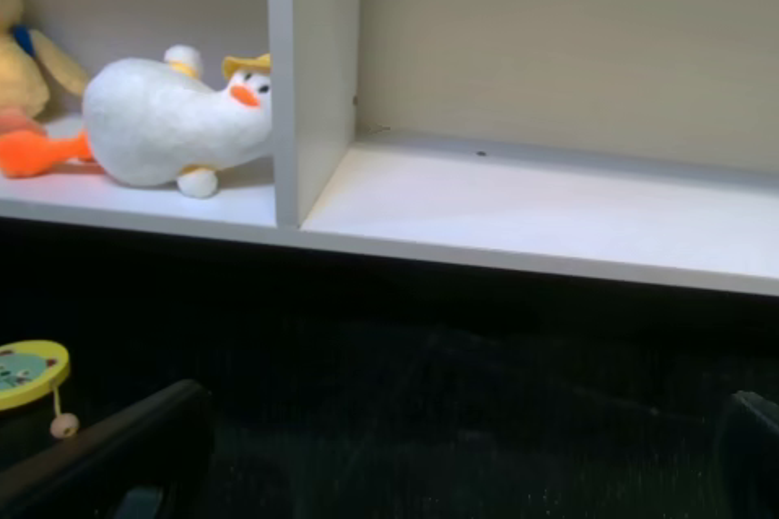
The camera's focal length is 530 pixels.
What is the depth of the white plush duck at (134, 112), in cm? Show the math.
Physical size ≈ 7.4 cm
Opposite edges: (127, 183), (141, 58)
Size in the image = √((141 - 127)² + (183 - 58)²) = 126 px
Depth = focal length · physical size / size in the image = 530 · 7.4 / 126 = 31.1 cm
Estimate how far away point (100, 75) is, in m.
0.303
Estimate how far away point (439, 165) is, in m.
0.423
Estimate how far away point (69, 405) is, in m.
0.283
